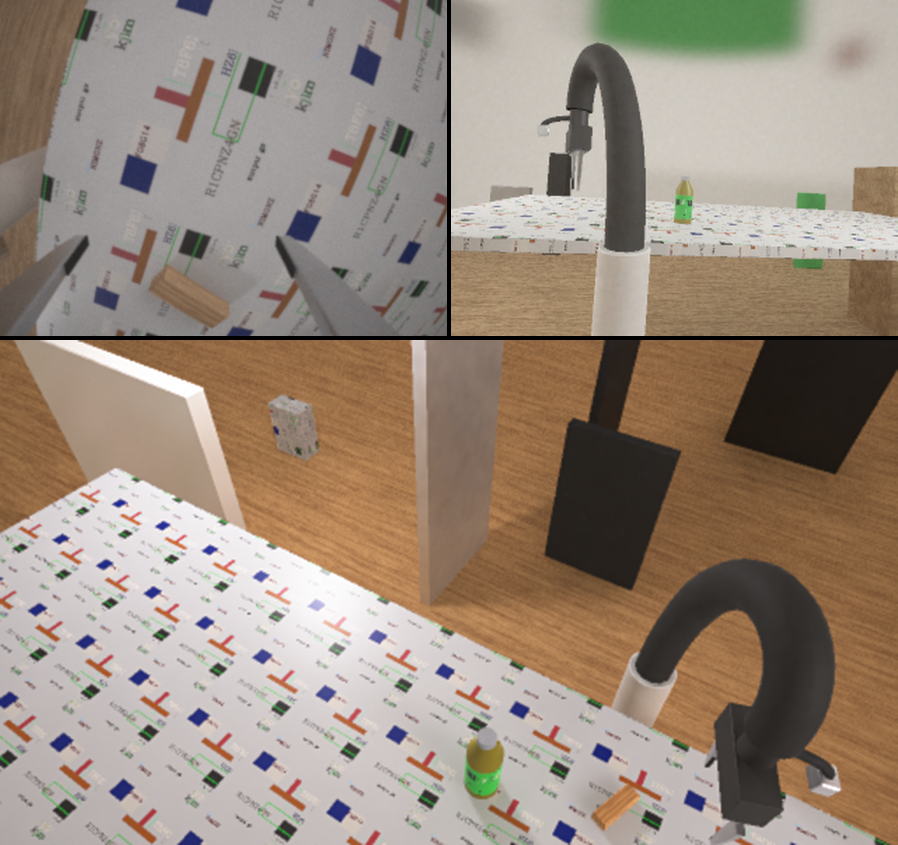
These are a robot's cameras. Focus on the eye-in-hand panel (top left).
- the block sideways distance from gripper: Right by 2 mm
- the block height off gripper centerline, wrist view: Down by 105 mm
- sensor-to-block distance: 236 mm
